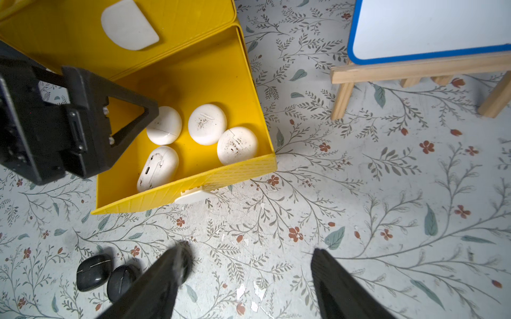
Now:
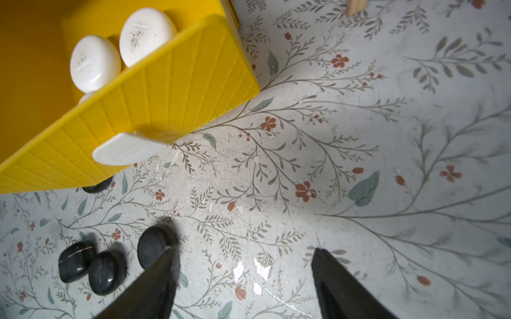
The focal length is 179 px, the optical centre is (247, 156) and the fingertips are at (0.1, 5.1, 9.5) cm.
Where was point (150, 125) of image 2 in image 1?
[211, 183]
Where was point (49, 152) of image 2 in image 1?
[150, 197]
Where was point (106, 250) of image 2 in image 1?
[124, 264]
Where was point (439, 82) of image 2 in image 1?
[382, 174]
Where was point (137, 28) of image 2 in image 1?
[204, 116]
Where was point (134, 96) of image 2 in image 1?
[216, 175]
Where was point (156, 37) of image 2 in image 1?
[216, 125]
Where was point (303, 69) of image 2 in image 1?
[300, 147]
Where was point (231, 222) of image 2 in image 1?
[238, 251]
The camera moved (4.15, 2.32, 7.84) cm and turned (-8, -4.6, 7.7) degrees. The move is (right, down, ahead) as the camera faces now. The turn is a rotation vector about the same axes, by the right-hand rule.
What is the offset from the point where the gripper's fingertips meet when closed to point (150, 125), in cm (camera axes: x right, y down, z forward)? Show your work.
Match in image 1: (211, 183)
Lens distortion: small
Corrected for the turn = (211, 183) rotated by (8, 4.6, -7.7) degrees = (228, 161)
Disparity in x = 228 - 150 = 78 px
Pixels from centre = 228 - 247 = -19 px
Depth = (focal length * move right - pixels from centre * move ahead) / disparity = (179 * 4.15 - (-19) * 7.84) / 78 = (742.85 - (-148.96)) / 78 = 891.81 / 78 = 11.4 cm
Right of the camera ~ -6.1 cm
Down from the camera ~ -1.8 cm
From the fingertips = (right, down, depth) - fingertips = (-6.1, -1.8, 11.4) - (0.1, 5.1, 9.5) = (-6.2, -6.9, 1.9) cm
Would closing now pinch that exact spot? no
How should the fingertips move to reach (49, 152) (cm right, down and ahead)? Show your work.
Match in image 1: (150, 197)
Lens distortion: small
Corrected for the turn = (150, 197) rotated by (8, 4.6, -7.7) degrees = (174, 181)
Disparity in x = 174 - 49 = 125 px
Pixels from centre = 174 - 247 = -73 px
Depth = (focal length * move right - pixels from centre * move ahead) / disparity = (179 * 4.15 - (-73) * 7.84) / 125 = (742.85 - (-572.32)) / 125 = 1315.17 / 125 = 10.5 cm
Right of the camera = (x - centre x) * depth / focal length = (49 - 247) * 10.5 / 179 = -11.6 cm
Down from the camera = (y - centre y) * depth / focal length = (152 - 156) * 10.5 / 179 = -0.2 cm
From the fingertips = (right, down, depth) - fingertips = (-11.6, -0.2, 10.5) - (0.1, 5.1, 9.5) = (-11.7, -5.3, 1.0) cm
Would closing now pinch that exact spot? no
